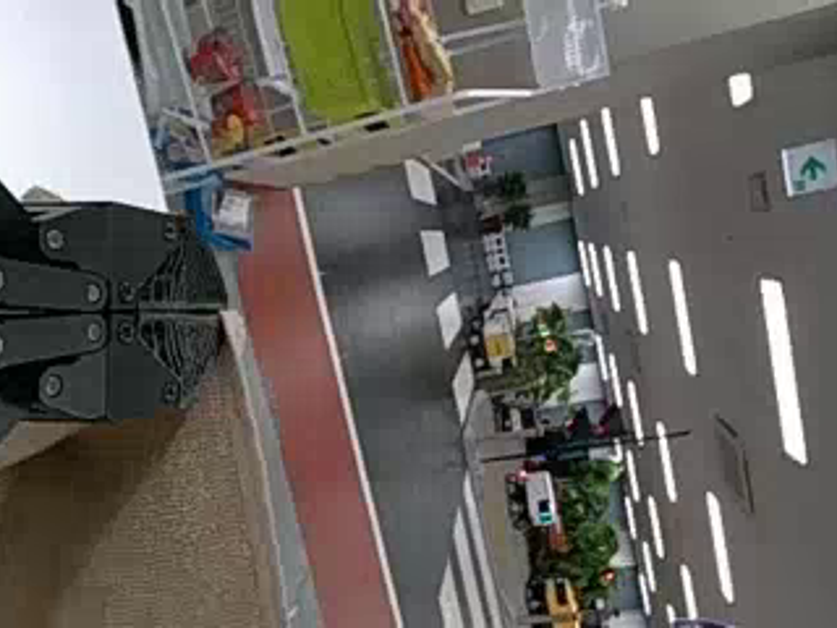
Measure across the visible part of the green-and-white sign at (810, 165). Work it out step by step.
Actual size ≈ 22.3 cm
Edges: (807, 146), (816, 192)
Size in the image = √((816 - 807)² + (192 - 146)²) = 47 px
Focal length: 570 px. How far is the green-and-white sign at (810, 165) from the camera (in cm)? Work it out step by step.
Distance from the camera = focal length × actual size / size in the image = 570 × 22.3 / 47 = 270.4 cm
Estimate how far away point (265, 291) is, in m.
2.534
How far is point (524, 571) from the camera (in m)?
9.559
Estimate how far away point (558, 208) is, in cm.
1164.8
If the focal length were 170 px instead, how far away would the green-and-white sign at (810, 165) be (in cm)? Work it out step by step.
Distance from the camera = focal length × actual size / size in the image = 170 × 22.3 / 47 = 80.7 cm
